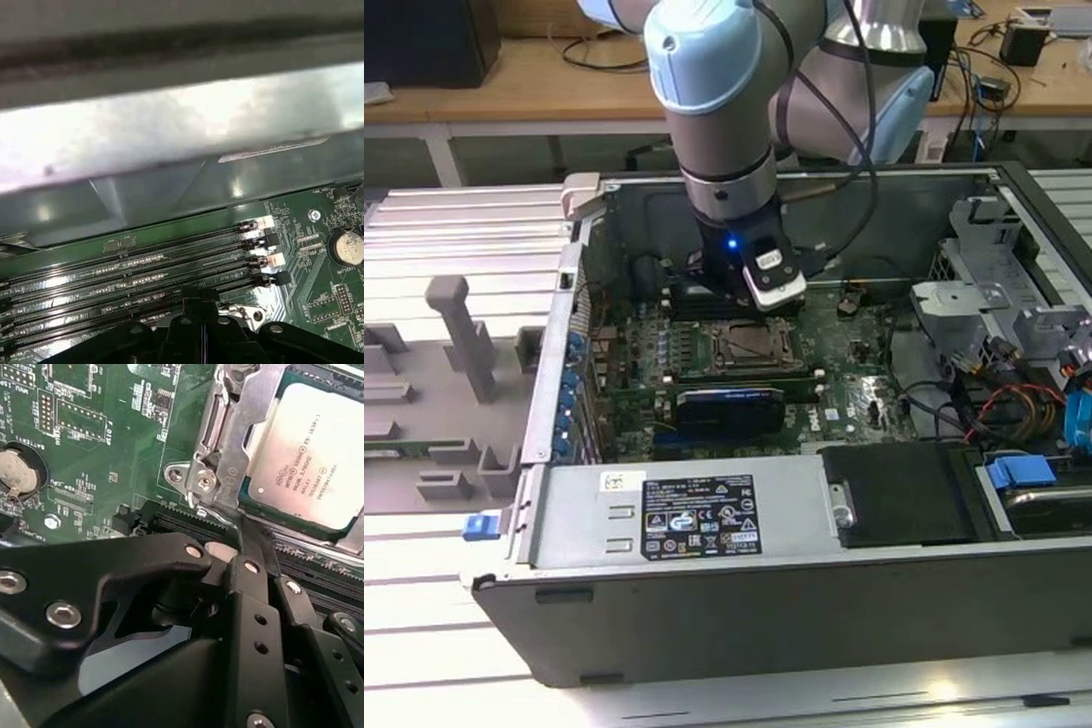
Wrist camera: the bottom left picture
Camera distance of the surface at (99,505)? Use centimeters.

17.7 centimeters

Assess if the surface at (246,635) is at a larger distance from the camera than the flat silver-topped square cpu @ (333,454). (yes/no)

No

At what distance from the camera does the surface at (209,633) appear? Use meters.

0.104 meters

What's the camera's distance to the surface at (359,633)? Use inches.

4.5 inches

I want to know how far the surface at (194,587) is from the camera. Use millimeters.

113 millimeters

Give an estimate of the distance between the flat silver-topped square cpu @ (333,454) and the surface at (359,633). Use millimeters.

58 millimeters

